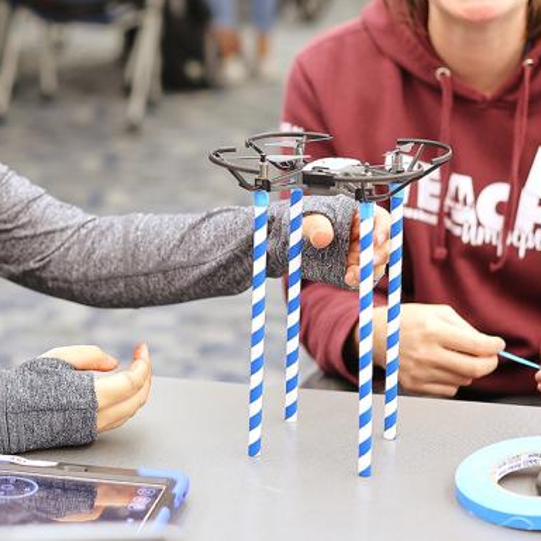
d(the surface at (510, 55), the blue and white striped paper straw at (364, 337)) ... 0.56 metres
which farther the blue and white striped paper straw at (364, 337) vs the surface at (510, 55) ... the surface at (510, 55)
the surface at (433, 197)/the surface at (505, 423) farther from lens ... the surface at (433, 197)
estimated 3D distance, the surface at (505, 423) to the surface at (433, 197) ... 0.41 metres
